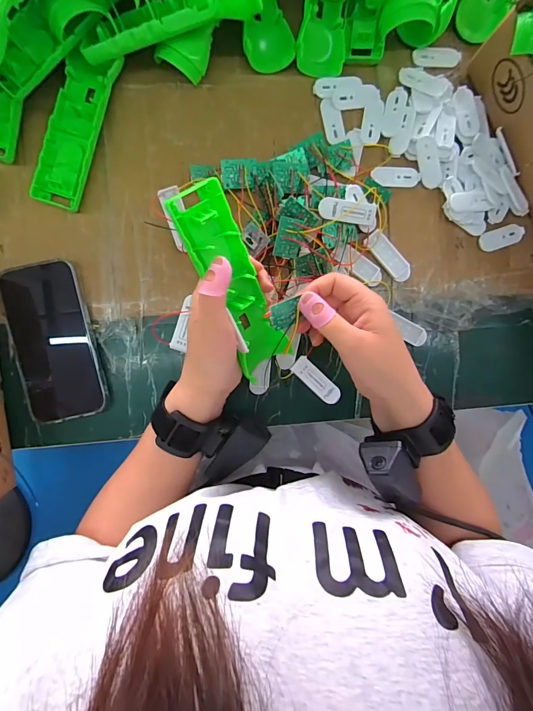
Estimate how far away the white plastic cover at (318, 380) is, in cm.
37.0
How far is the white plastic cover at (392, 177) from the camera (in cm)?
36.9
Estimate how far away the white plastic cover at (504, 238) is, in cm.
37.6
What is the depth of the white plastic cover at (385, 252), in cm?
36.9
